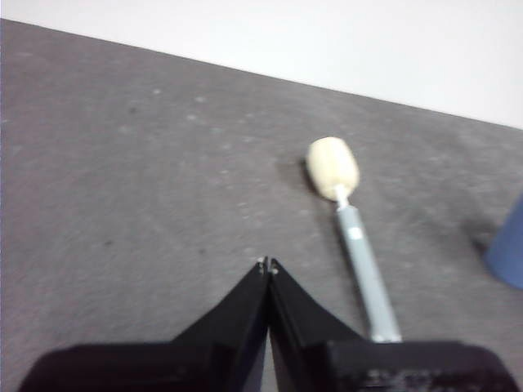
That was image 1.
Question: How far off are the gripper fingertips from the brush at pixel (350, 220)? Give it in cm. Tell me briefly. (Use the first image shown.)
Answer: Around 25.7cm, I'd say.

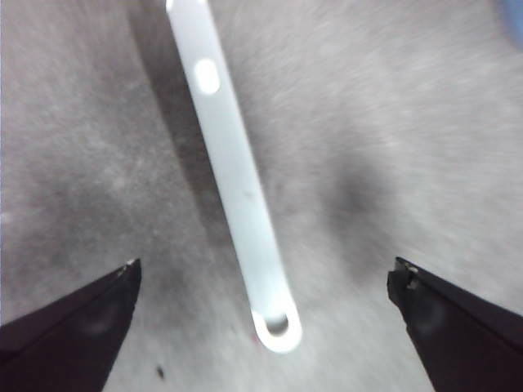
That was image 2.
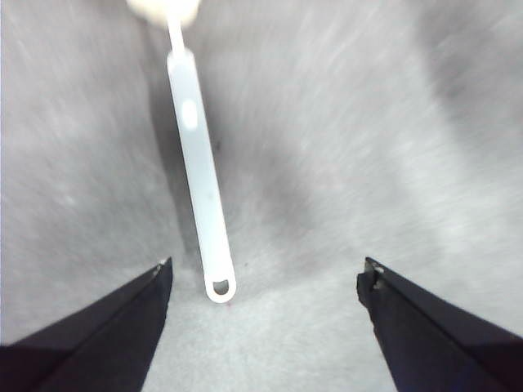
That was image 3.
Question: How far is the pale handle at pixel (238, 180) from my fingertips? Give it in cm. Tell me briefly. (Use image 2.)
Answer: Something like 5.4cm.

